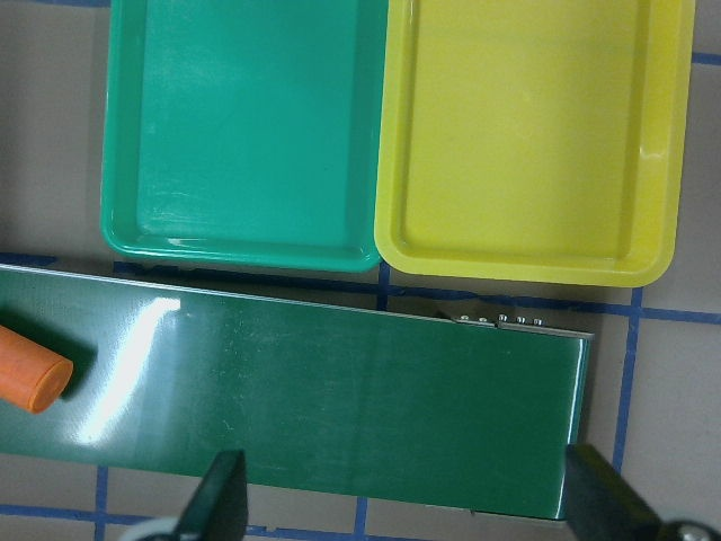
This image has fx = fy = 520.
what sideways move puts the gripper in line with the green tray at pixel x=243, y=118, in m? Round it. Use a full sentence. Centering the tool tip on the green tray at pixel x=243, y=118 calls for a sideways translation of 0.12 meters to the left.
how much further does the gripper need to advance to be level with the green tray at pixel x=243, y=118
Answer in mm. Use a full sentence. The along-axis distance from the fingertips to the green tray at pixel x=243, y=118 works out to 332 millimeters.
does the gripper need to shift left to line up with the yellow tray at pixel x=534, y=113 No.
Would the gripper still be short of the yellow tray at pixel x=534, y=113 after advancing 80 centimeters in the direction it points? No.
